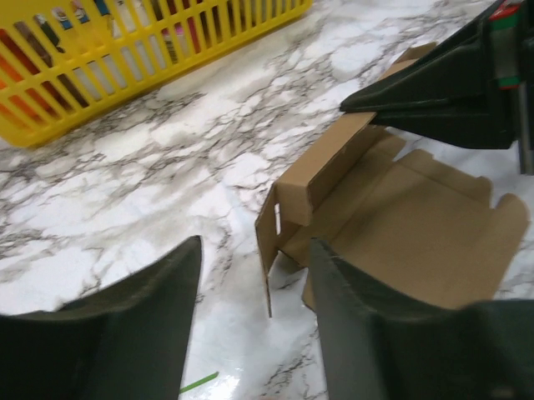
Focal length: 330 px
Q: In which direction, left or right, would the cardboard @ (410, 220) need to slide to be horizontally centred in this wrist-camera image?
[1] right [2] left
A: 2
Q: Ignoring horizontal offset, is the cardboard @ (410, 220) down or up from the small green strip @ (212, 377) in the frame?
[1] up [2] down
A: 1
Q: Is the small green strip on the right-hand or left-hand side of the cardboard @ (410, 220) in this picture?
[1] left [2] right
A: 1
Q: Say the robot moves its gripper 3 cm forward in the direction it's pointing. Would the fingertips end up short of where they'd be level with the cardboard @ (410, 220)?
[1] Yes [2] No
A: 1
